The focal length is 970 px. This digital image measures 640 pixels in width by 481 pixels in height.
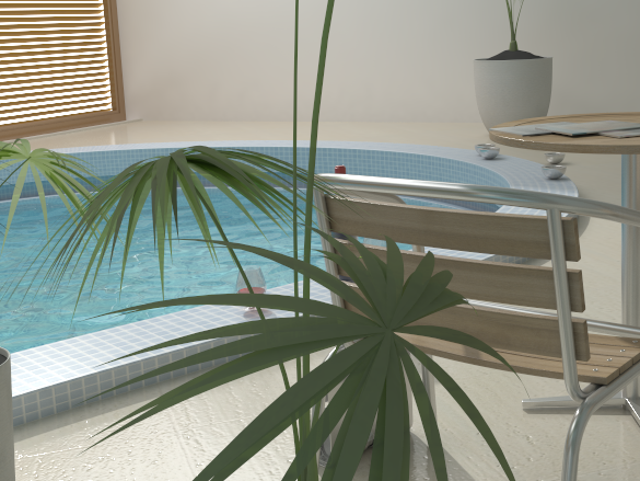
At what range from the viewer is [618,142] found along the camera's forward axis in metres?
2.04

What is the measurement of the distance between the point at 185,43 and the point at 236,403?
8.40 meters

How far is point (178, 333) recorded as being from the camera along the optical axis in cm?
302

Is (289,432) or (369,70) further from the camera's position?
(369,70)

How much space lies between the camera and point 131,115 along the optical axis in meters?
11.1

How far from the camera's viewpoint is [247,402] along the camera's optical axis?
2.66 meters

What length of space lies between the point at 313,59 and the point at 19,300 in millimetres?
5681

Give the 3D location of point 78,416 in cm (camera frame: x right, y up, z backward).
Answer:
(-64, -46, -264)

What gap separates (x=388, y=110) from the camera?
9591 mm

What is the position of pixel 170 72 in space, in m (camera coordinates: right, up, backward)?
(-1.65, 1.85, -10.72)

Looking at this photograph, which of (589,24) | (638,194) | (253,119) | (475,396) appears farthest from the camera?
(253,119)

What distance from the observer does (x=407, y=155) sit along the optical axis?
268 inches

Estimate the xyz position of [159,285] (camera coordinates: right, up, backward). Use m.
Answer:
(-0.80, -0.22, -4.92)

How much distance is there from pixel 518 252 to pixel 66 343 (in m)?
1.79

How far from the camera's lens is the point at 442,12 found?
911 cm

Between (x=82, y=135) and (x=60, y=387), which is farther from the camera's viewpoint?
(x=82, y=135)

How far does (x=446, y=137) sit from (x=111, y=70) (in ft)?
14.8

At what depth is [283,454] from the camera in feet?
7.66

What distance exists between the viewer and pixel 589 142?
206cm

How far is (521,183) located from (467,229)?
3.77 m

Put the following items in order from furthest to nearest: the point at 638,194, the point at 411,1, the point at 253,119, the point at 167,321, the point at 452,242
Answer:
the point at 253,119, the point at 411,1, the point at 167,321, the point at 638,194, the point at 452,242

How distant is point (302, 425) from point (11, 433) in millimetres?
1117

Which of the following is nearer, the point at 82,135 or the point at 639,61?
the point at 639,61
